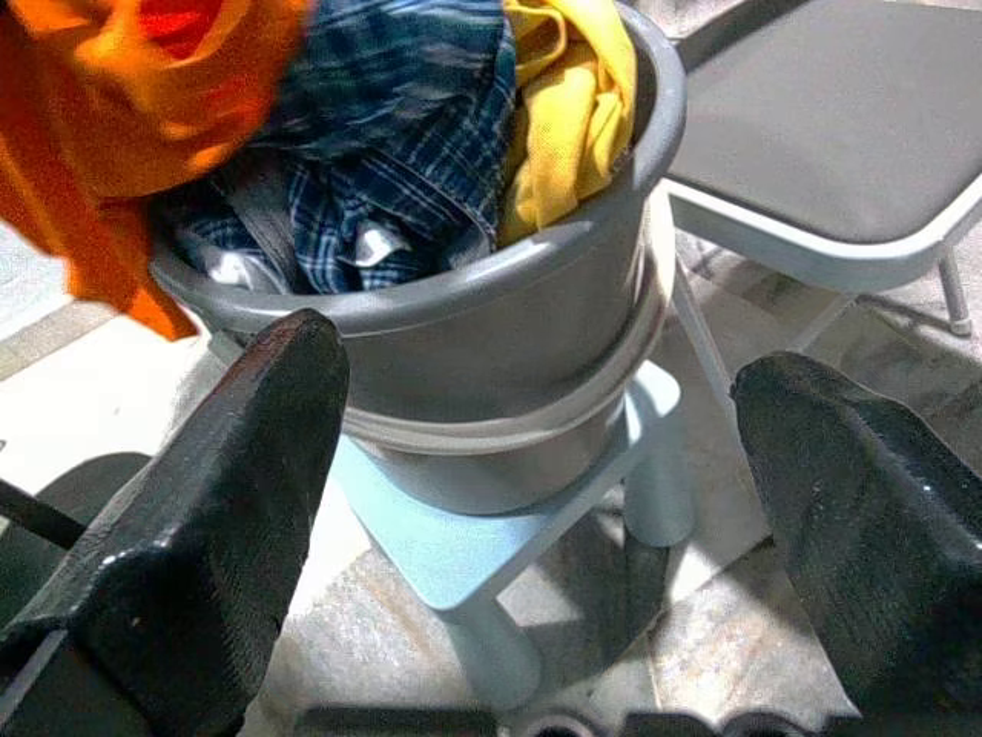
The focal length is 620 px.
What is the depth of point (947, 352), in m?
0.873
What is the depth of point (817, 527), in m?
0.080
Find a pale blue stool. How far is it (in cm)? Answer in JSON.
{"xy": [491, 536], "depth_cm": 53.1}
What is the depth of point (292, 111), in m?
0.253
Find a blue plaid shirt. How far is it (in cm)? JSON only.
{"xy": [398, 138], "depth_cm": 26.0}
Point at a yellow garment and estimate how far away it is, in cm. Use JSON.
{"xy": [560, 91], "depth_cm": 26.7}
